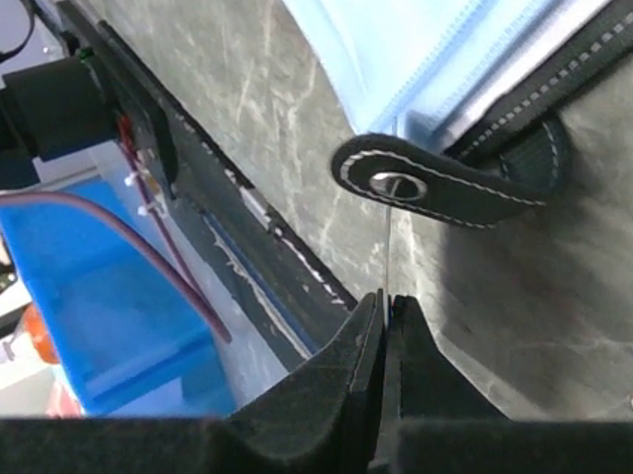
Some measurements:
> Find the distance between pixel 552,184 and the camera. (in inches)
~4.9 in
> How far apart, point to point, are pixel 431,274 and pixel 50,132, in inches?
~13.4 in
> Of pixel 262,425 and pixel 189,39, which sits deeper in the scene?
Pixel 189,39
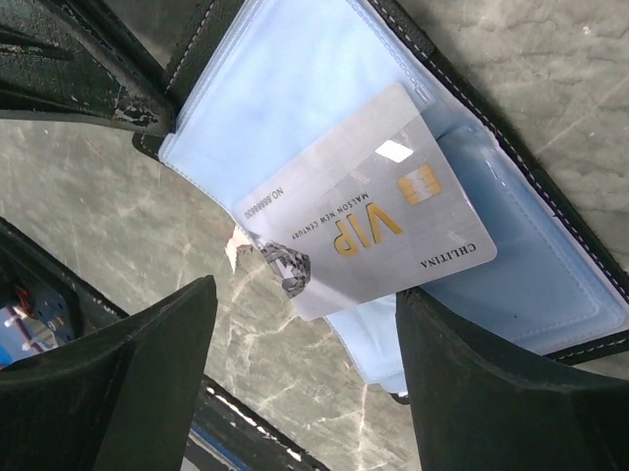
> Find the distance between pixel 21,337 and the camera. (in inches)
~18.1 in
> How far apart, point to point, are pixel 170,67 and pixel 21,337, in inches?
~17.7 in
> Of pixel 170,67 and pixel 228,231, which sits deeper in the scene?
Pixel 228,231
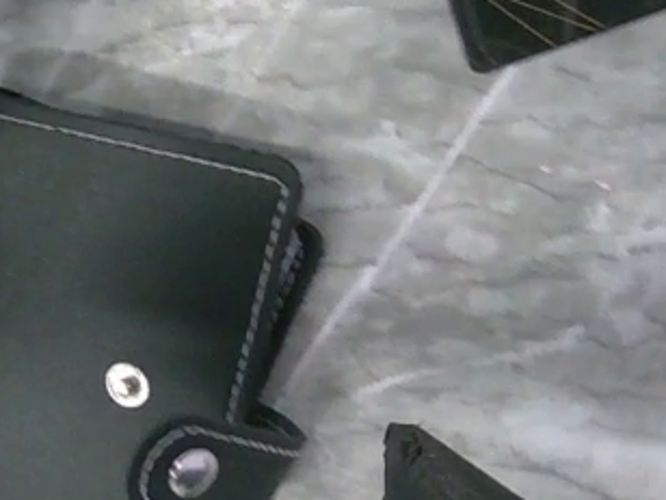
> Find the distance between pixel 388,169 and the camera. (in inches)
~7.3 in
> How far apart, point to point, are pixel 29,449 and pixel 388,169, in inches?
~3.7 in
